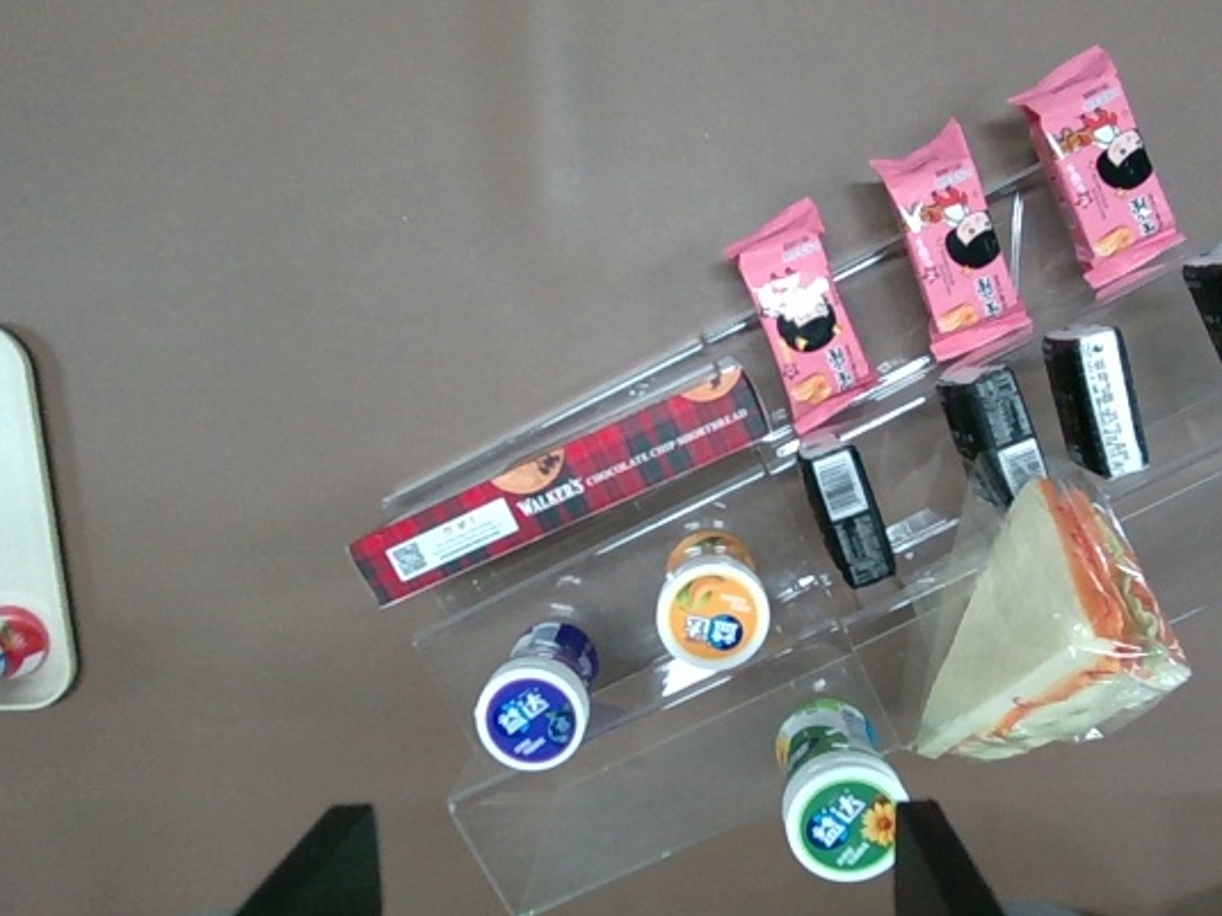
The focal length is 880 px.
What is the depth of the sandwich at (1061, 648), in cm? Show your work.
Real span ≈ 9.1 cm
Opposite edges: (968, 608), (1163, 692)
Span in the image = √((1163 - 968)² + (692 - 608)²) = 212 px
Distance from the camera = focal length · real span / span in the image = 880 · 9.1 / 212 = 37.8 cm
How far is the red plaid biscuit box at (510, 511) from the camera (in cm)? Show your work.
Real span ≈ 23.7 cm
Opposite edges: (365, 579), (756, 397)
Span in the image = √((756 - 365)² + (579 - 397)²) = 431 px
Distance from the camera = focal length · real span / span in the image = 880 · 23.7 / 431 = 48.4 cm
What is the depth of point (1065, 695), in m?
0.363
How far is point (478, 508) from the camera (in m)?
0.477
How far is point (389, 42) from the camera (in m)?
0.544
